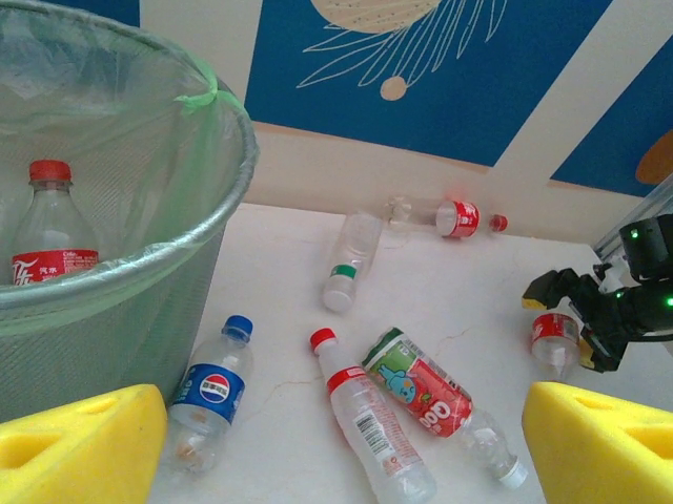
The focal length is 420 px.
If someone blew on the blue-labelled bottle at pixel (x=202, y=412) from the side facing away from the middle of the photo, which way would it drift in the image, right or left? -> right
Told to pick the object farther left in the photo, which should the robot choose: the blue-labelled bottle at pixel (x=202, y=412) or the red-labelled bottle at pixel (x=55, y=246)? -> the red-labelled bottle
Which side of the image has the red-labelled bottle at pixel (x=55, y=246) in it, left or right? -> left
